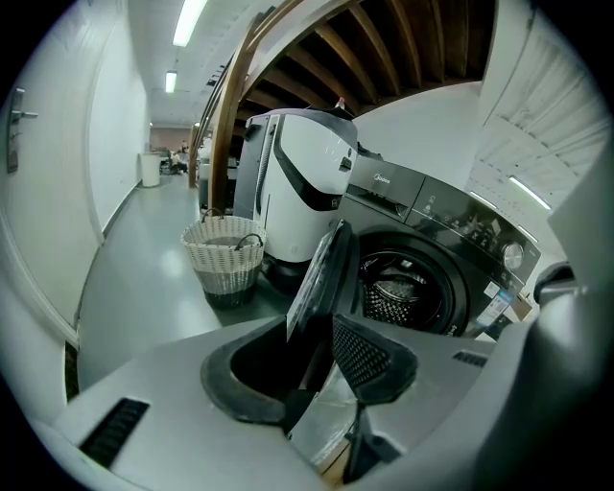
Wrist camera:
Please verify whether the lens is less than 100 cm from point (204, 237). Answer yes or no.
Yes
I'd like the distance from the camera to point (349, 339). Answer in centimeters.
8 cm
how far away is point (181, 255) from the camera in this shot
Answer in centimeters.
93 cm
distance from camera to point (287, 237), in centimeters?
78 cm
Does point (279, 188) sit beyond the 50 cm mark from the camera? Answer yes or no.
Yes
